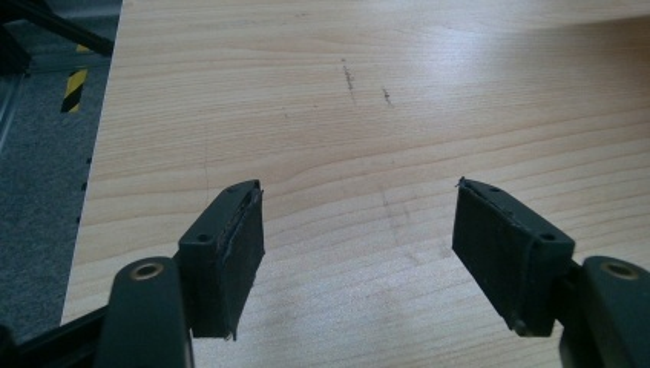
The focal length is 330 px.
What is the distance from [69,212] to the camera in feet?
2.656

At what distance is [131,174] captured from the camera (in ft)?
0.561

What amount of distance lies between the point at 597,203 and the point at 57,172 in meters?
1.097

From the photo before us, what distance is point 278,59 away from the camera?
8.68 inches

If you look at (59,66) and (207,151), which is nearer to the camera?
(207,151)

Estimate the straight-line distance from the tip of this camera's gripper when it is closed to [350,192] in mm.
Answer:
56

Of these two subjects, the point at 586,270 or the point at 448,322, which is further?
the point at 448,322

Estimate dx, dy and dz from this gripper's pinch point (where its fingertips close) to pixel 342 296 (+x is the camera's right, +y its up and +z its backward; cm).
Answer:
(-0.2, -4.1, -2.8)

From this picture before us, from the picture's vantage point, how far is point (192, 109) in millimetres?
196

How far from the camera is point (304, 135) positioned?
0.187 m

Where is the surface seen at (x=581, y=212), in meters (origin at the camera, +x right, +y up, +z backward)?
(0.129, -0.014, -0.166)

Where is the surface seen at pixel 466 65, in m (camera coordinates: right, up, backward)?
(0.095, 0.080, -0.222)

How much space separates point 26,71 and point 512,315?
1.457 metres

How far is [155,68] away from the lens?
213 millimetres

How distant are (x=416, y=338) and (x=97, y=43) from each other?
123.7 centimetres

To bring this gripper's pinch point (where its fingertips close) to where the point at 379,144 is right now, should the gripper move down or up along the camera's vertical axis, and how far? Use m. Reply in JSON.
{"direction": "up", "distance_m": 0.029}

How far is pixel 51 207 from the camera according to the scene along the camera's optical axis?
0.816 meters

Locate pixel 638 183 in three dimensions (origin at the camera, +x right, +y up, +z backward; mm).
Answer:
(167, 1, -176)

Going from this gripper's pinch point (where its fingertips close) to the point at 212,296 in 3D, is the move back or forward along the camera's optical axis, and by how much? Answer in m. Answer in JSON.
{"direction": "back", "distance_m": 0.045}

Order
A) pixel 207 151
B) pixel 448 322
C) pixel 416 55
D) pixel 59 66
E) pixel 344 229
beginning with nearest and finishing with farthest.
1. pixel 448 322
2. pixel 344 229
3. pixel 207 151
4. pixel 416 55
5. pixel 59 66

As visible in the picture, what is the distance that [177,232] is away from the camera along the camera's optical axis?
0.155 meters

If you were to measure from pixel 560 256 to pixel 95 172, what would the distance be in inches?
7.79

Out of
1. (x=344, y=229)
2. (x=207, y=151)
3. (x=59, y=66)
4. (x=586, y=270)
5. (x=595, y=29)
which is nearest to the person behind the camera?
(x=586, y=270)

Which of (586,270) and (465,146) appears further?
(465,146)

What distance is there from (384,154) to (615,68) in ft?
0.598

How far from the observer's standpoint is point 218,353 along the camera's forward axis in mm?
130

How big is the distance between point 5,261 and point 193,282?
987 mm
